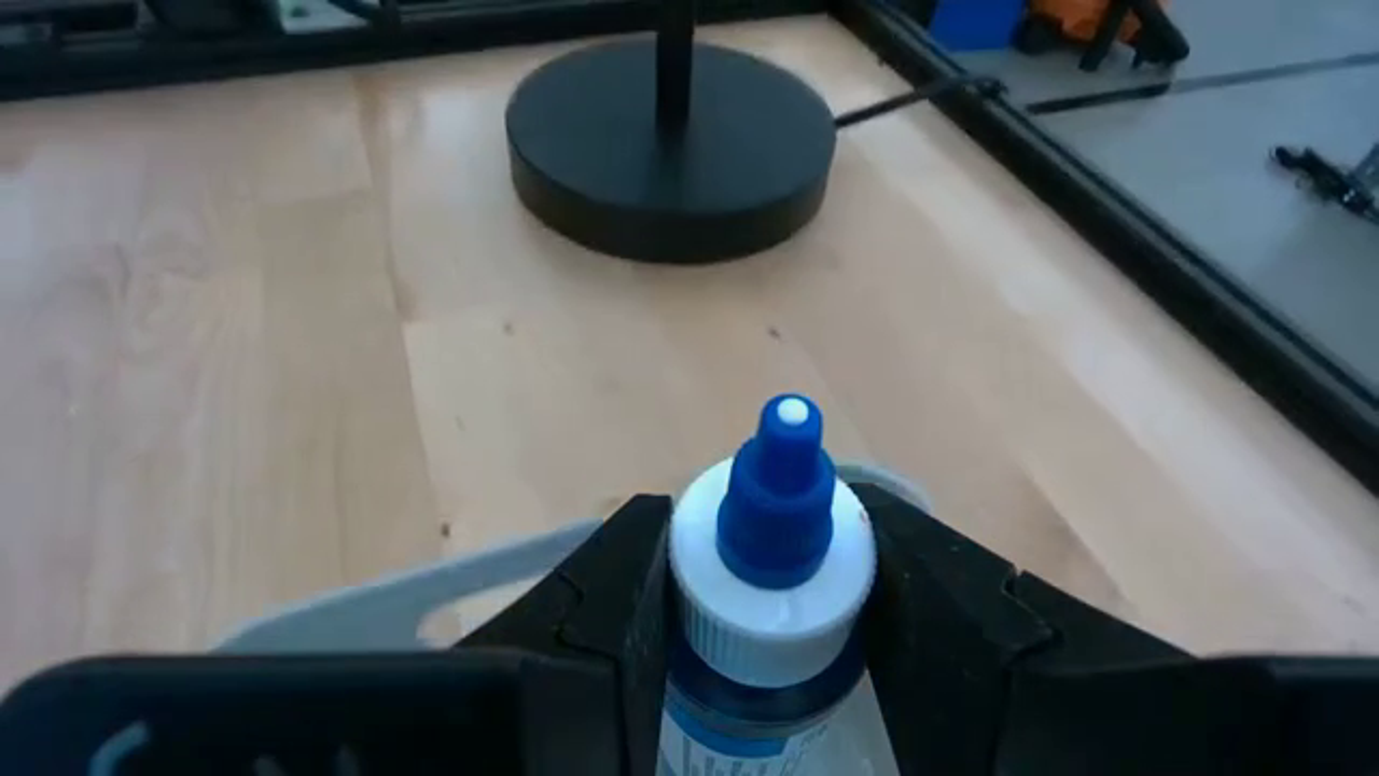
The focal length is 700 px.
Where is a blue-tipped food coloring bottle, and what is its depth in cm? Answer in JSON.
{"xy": [770, 565], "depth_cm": 7.6}
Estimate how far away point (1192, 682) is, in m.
0.040
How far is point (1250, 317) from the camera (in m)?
0.270
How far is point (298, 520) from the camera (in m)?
0.208
